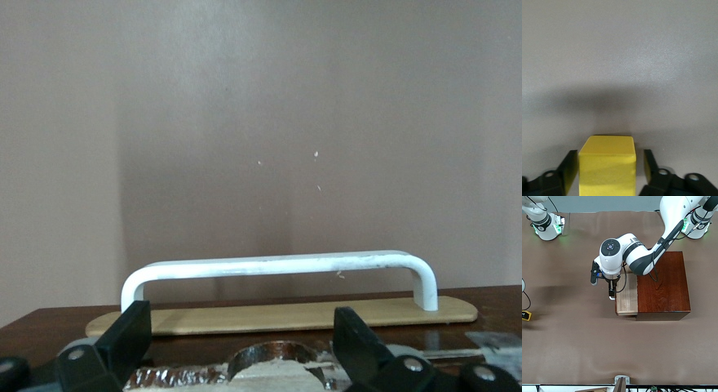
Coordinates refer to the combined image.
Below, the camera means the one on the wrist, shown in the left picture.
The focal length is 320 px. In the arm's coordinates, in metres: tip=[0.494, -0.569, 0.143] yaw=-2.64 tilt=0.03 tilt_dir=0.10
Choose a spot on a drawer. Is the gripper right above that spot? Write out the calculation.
Drawer: at (277, 313)
Where the gripper would land: (257, 250)
Error right in the image ~ 0.018 m
Error up in the image ~ -0.005 m
Image right, in the arm's axes = (cos(yaw), sin(yaw)) = (cos(-2.64), sin(-2.64)) = (-0.877, -0.481)
Image up, in the arm's axes = (-sin(yaw), cos(yaw)) = (0.481, -0.877)
Move = error right * image right + error up * image up = 0.018 * (-0.877, -0.481) + (-0.005) * (0.481, -0.877) = (-0.018, -0.004) m
Goal = tip + move = (0.494, -0.569) + (-0.018, -0.004) = (0.476, -0.573) m
Length of the move = sqrt((-0.018)**2 + (-0.004)**2) = 0.018 m
Lined up (within 0.02 m)? 0.018 < 0.02, so yes
